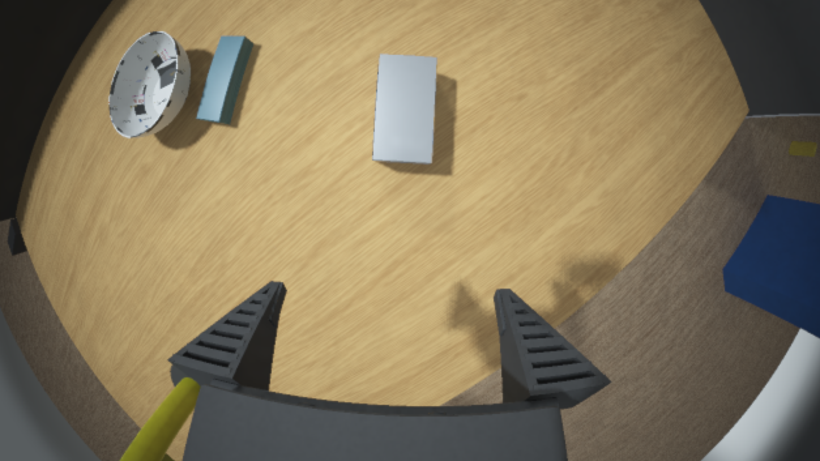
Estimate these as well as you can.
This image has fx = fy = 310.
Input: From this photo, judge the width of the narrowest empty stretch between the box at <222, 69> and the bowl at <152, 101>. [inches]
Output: Approximately 0.8 inches
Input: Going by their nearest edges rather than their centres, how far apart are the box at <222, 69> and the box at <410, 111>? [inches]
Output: Approximately 5.9 inches
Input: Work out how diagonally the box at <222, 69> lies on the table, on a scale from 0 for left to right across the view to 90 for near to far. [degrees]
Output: Approximately 76 deg
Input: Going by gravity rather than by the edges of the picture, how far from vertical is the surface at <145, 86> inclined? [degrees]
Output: Approximately 45 deg
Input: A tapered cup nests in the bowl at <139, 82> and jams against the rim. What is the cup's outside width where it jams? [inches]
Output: Approximately 4.6 inches
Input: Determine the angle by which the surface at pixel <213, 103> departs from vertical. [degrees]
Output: Approximately 90 deg
